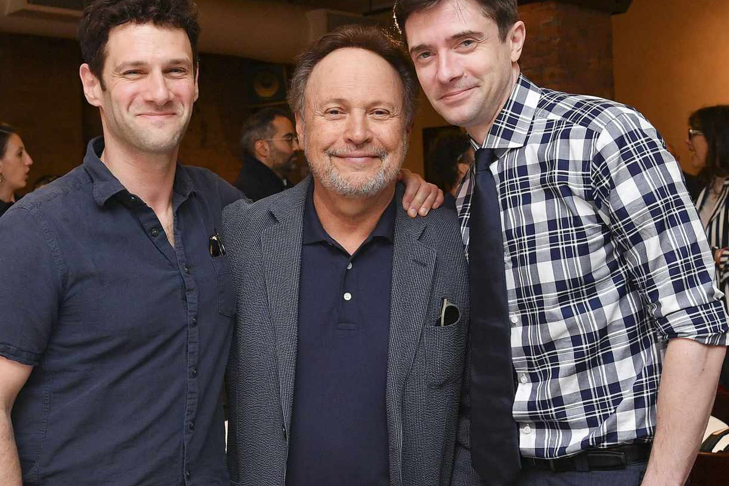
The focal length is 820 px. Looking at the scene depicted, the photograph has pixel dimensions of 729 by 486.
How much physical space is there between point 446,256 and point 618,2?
467 cm

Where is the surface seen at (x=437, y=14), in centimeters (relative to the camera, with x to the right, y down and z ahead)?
(15, -48, 173)

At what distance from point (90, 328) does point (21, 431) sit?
24 cm

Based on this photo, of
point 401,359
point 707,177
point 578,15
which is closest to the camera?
point 401,359

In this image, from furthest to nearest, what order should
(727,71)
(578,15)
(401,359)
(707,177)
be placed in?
(727,71) > (578,15) > (707,177) > (401,359)

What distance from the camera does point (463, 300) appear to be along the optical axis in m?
1.93

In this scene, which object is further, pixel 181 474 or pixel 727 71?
pixel 727 71

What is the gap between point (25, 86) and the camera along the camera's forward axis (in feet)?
26.4

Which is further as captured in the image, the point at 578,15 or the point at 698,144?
the point at 578,15

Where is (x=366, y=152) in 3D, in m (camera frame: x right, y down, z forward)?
(0.00, -0.21, 1.93)

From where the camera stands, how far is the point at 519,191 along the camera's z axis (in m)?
1.64

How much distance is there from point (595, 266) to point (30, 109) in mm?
7654

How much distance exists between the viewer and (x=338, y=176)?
6.29ft

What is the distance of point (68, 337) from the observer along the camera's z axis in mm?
1562

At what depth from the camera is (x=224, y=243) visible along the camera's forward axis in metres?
1.95

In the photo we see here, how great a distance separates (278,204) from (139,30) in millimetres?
547

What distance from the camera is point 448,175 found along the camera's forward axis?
193 inches

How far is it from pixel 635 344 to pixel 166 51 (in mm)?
1122

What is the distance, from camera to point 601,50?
6.01m

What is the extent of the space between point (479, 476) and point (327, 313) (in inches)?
20.2

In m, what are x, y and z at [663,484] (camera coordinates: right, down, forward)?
(0.56, 0.45, 1.53)

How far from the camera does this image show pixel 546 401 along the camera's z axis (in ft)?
5.37

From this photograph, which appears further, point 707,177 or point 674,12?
point 674,12
